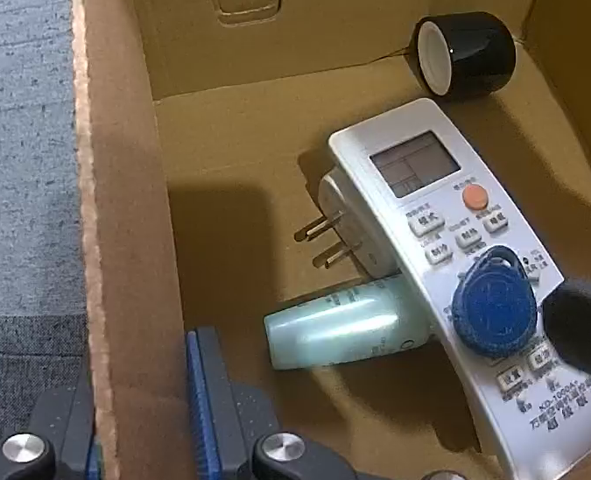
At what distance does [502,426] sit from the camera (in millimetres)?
139

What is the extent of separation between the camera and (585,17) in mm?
213

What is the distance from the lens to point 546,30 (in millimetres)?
243

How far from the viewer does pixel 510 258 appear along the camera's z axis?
0.15 metres

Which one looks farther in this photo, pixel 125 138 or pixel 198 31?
pixel 198 31

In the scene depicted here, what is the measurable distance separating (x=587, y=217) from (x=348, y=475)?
0.646ft

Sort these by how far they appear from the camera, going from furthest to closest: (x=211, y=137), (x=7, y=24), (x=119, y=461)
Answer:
(x=7, y=24) → (x=211, y=137) → (x=119, y=461)

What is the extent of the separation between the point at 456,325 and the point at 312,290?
70 millimetres

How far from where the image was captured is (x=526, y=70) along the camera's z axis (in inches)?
10.00

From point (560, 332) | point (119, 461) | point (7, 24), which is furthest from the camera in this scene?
point (7, 24)

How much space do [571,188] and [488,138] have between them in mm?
47

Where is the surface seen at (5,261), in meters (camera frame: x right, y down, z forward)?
(-0.120, 0.010, 0.202)

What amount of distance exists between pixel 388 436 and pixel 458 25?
0.17 m

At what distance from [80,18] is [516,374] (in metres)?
0.15

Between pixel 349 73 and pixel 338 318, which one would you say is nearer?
pixel 338 318

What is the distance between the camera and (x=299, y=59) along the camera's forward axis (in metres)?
0.24

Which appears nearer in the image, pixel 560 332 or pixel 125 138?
pixel 560 332

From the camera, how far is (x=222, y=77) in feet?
0.77

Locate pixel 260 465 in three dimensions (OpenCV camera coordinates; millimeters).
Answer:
(-4, 36, 81)

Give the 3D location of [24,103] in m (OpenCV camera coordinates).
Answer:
(-0.132, -0.068, 0.236)

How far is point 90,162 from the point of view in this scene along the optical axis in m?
0.10

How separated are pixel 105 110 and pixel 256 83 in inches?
5.43

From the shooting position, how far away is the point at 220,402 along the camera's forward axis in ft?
0.31
